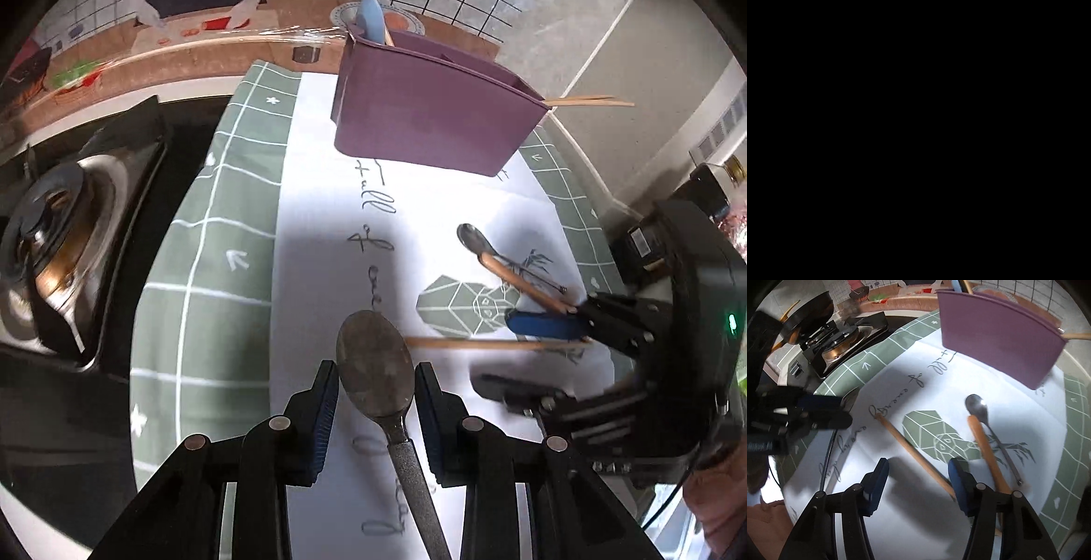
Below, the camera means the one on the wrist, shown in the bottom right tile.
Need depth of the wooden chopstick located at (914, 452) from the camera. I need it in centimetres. 13.3 centimetres
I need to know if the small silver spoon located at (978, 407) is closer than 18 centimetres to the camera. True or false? true
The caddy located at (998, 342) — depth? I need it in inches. 5.2 inches
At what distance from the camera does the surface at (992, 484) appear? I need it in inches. 4.2 inches
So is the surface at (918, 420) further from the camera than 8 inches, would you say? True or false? false
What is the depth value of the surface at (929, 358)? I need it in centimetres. 19.5 centimetres
